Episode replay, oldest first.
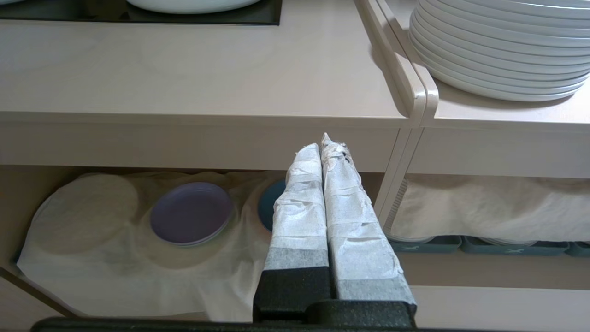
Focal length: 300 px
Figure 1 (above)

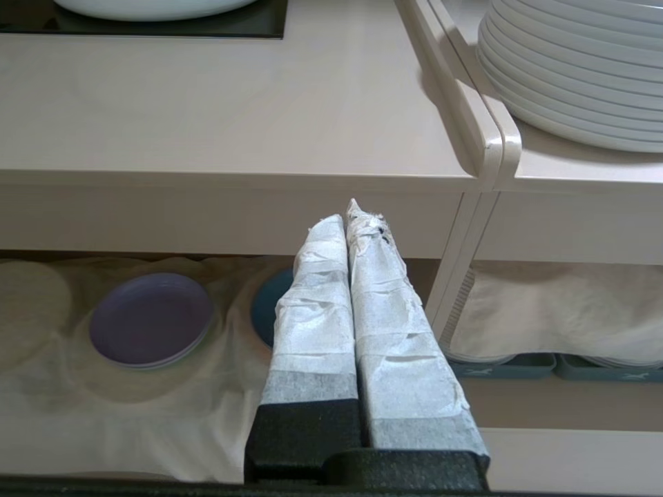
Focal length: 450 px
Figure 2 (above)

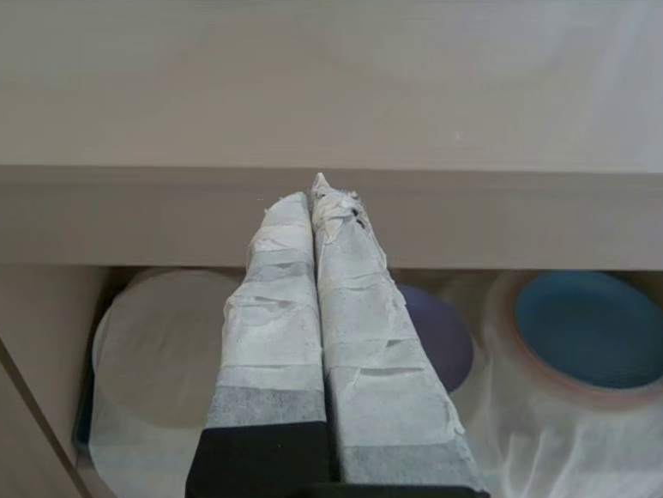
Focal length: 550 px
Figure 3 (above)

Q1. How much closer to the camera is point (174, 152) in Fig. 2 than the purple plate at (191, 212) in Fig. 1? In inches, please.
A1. 15.3

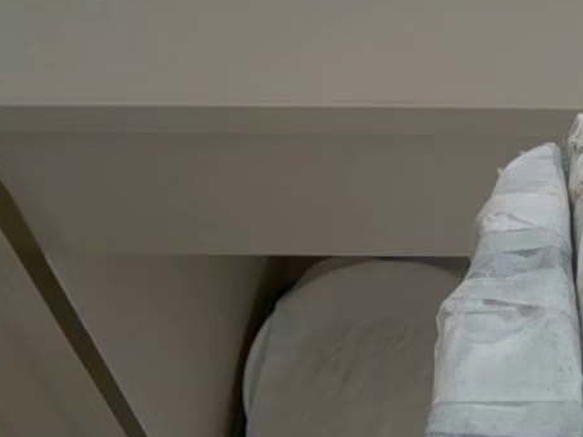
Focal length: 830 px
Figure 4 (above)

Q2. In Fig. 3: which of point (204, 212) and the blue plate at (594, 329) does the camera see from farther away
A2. blue plate at (594, 329)

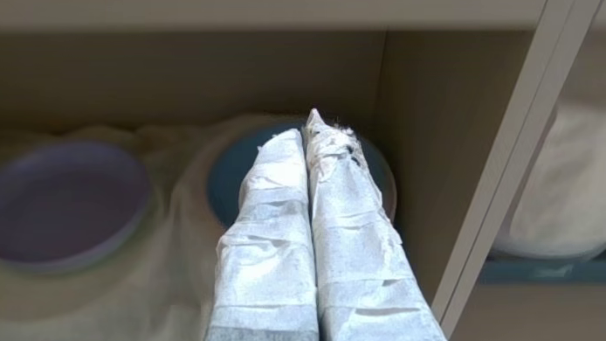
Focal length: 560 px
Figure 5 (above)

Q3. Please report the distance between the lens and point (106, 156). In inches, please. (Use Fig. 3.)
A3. 12.5

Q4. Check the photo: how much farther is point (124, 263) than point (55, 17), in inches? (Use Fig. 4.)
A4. 4.9

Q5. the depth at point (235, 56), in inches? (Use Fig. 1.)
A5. 17.2

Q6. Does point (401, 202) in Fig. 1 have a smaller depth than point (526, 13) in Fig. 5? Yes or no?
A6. no

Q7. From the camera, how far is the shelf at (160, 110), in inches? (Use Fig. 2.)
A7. 15.5

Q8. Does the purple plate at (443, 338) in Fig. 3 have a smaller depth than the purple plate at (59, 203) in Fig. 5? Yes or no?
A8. no

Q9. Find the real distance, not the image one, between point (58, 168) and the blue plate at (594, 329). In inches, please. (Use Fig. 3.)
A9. 28.1

